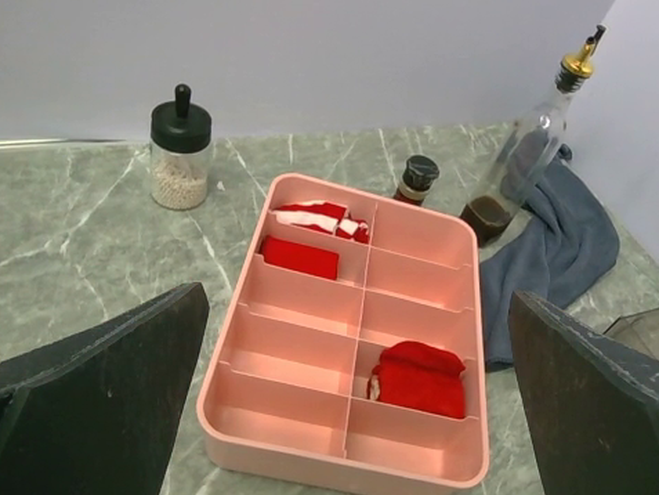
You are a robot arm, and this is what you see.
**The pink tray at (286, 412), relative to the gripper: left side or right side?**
left

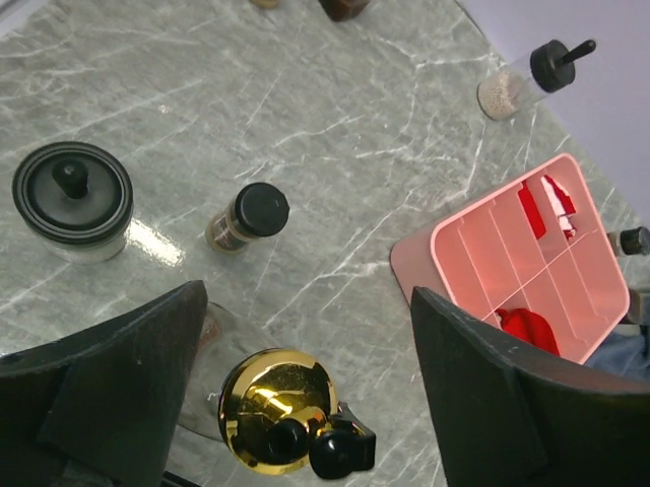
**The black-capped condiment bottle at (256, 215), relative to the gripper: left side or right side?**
left

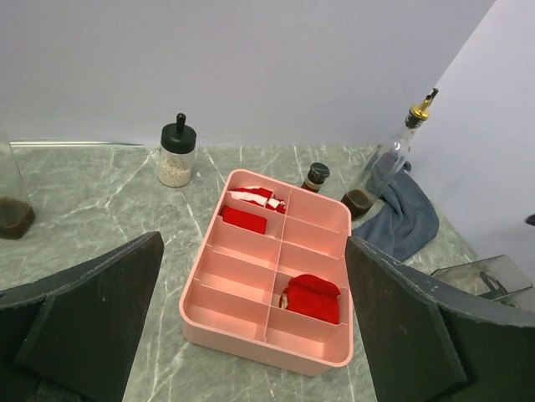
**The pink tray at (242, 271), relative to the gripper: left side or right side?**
left

